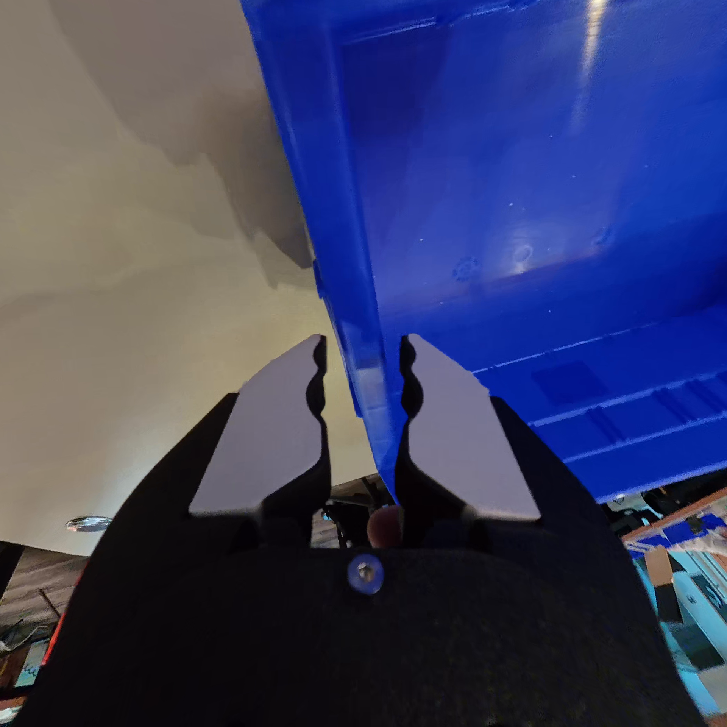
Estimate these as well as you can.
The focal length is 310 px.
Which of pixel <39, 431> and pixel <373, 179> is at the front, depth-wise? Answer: pixel <373, 179>
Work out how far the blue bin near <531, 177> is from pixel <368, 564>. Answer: 16.1 cm
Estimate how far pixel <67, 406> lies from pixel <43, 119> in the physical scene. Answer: 14.6 cm
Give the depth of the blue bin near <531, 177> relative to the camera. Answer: 13.5 cm
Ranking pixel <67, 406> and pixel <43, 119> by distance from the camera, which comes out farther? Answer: pixel <67, 406>
